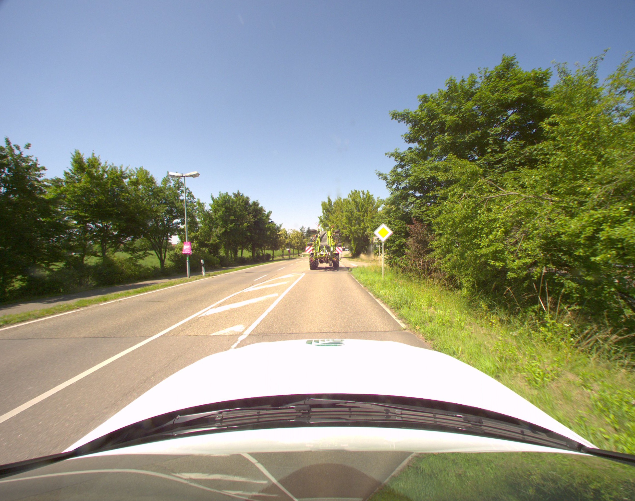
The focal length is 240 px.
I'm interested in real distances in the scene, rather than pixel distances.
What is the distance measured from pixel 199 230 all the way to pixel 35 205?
16.9 meters

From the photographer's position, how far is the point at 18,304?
9531 millimetres

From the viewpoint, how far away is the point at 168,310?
20.8 ft

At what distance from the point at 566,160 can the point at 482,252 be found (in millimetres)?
1750

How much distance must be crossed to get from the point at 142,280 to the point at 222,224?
15242 millimetres

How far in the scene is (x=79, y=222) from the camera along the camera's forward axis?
1559 centimetres

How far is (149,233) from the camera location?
17955mm

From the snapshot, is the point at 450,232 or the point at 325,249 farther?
the point at 325,249

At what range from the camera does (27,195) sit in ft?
34.3

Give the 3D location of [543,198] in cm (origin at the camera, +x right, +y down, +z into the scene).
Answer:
(371, -84, 398)

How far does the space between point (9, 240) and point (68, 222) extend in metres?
6.66

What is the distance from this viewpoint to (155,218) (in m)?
20.2

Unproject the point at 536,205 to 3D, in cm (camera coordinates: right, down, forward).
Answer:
(367, -73, 407)

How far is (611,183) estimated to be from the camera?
2778 millimetres

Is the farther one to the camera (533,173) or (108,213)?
(108,213)

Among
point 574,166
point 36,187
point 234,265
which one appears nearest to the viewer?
point 574,166

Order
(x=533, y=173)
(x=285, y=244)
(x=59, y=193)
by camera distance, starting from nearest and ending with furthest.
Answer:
(x=533, y=173) → (x=59, y=193) → (x=285, y=244)

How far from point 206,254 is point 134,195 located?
9.38m

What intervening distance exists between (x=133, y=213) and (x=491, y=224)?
20370 mm

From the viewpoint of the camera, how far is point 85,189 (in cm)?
1441

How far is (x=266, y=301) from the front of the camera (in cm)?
726

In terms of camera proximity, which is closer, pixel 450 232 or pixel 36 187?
pixel 450 232

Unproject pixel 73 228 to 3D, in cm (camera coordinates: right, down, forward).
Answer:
(-1441, -116, 1375)
